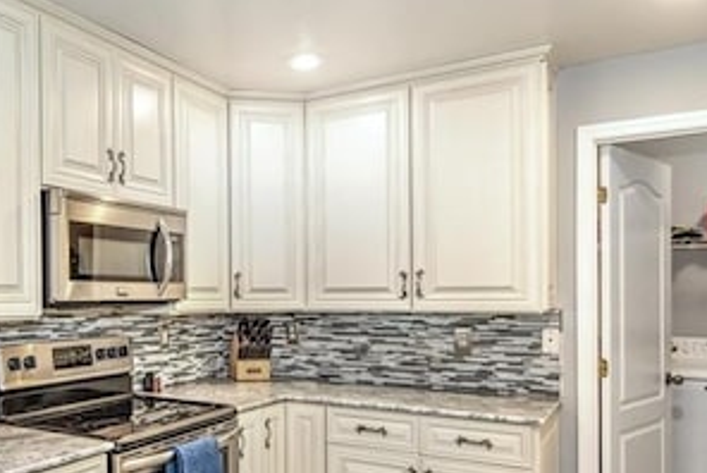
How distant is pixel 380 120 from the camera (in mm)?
3294

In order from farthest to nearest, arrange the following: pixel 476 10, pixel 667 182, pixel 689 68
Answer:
pixel 667 182 → pixel 689 68 → pixel 476 10

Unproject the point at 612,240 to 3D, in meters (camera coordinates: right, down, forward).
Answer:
(1.10, 0.04, 3.29)

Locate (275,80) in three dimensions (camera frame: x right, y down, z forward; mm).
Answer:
(-388, -720, 3228)

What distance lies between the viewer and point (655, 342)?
3636 mm

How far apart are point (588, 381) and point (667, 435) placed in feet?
2.89

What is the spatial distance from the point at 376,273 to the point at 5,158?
176 cm

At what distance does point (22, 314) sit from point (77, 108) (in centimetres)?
78

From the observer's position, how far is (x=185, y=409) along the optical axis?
2477mm

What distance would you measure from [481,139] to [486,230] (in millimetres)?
390

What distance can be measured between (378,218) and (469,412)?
0.99 metres

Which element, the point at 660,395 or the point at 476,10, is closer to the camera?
the point at 476,10

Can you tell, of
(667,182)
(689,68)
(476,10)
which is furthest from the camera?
(667,182)

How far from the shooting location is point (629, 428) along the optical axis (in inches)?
131

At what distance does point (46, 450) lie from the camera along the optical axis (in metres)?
1.78

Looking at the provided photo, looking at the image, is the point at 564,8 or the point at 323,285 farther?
the point at 323,285

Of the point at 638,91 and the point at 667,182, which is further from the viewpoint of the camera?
the point at 667,182

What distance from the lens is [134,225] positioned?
2518 mm

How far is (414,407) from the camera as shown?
9.27 ft

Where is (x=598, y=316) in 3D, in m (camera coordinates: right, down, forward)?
(1.03, 0.37, 3.19)

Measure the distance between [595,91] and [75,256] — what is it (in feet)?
7.73

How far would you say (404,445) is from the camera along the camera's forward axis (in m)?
2.83

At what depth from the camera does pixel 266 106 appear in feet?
11.1
